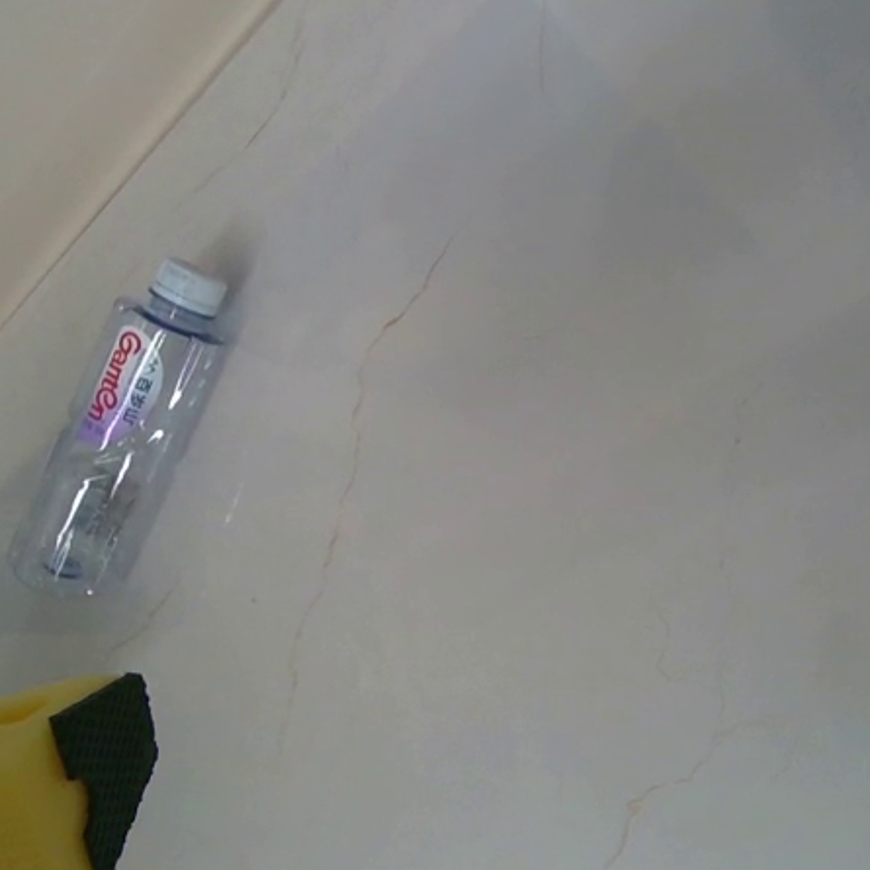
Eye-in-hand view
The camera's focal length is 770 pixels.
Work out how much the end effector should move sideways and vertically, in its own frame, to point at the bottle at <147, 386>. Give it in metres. left: 0.180 metres, down: 0.068 metres
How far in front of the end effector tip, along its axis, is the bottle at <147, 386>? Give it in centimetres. 27.0 centimetres
